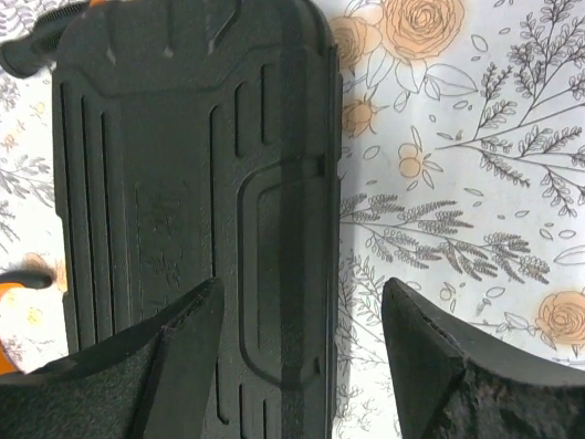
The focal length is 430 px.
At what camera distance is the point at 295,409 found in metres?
0.186

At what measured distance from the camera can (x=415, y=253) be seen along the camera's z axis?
0.223 meters

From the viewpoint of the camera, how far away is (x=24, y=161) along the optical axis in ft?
1.077

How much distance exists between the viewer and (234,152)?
0.600 ft

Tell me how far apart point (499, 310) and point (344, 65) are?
0.147 metres

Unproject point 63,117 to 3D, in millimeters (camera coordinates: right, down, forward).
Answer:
(-117, -52, 225)

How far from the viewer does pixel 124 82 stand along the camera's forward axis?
0.658ft

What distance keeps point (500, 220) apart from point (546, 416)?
175 millimetres

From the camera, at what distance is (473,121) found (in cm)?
20.6

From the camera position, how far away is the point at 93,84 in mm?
209

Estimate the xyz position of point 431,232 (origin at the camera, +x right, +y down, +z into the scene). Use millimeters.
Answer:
(71, 7, 218)

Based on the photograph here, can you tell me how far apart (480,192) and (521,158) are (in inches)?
0.93

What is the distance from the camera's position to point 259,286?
0.183m

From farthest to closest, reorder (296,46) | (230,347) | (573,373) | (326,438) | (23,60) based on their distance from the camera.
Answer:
(23,60) > (326,438) > (230,347) > (296,46) > (573,373)

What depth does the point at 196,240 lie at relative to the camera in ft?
0.636

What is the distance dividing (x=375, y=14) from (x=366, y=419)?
0.219m

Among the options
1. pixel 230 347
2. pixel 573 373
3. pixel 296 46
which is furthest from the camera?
pixel 230 347

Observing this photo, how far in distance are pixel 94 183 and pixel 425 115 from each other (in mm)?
171

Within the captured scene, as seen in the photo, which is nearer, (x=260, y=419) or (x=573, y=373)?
(x=573, y=373)

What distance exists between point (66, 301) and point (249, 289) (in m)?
0.121

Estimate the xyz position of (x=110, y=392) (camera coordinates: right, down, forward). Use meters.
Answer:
(-0.028, 0.026, 0.065)

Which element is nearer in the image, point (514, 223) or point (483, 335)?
point (483, 335)
